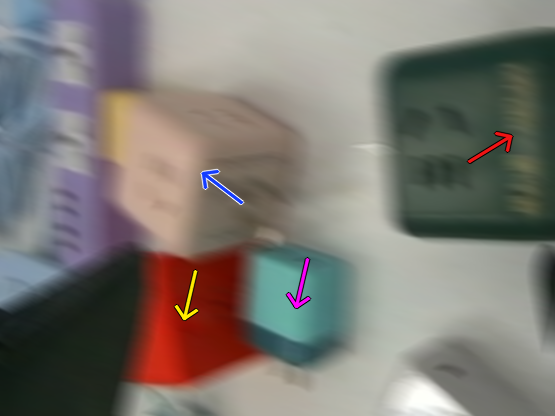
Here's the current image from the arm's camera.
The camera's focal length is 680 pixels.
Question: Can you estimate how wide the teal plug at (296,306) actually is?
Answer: Around 46 millimeters

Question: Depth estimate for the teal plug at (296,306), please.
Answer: Around 284 millimeters

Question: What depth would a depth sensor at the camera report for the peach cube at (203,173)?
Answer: Around 271 millimeters

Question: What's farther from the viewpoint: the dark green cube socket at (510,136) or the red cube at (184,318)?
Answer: The red cube

